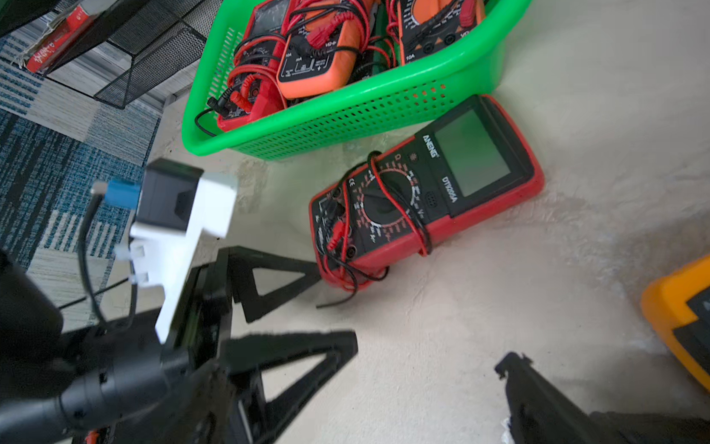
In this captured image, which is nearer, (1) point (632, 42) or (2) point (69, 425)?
(2) point (69, 425)

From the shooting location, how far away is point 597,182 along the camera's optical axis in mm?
192

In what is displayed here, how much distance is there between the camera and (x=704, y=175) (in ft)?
0.537

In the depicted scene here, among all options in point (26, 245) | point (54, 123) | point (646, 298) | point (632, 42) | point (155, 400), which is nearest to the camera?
point (646, 298)

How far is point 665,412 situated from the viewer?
0.150 metres

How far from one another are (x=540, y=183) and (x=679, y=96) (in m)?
0.101

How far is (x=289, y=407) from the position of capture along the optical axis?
167 mm

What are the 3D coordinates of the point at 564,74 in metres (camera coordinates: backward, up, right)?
(-0.222, 0.111, 0.168)

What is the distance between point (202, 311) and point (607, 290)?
25.6 centimetres

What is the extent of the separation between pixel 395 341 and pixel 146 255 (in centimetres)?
18.4

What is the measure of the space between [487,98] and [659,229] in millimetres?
133

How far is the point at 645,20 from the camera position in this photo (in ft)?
0.658

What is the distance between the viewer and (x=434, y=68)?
0.562 feet

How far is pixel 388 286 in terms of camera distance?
0.839 ft

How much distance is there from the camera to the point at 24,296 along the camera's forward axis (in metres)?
0.141

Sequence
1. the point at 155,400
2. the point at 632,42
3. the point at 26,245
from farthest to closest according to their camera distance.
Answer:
the point at 26,245 > the point at 632,42 > the point at 155,400

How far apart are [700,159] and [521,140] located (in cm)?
9.9

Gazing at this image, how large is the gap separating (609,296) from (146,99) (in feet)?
3.028

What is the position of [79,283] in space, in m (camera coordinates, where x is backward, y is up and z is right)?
(-0.606, -0.115, -0.559)

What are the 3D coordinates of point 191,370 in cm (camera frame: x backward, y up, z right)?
(-16.3, -7.5, -8.9)

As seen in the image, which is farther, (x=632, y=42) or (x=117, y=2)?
(x=117, y=2)

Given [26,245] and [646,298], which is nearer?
[646,298]

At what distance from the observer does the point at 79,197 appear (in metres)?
0.615
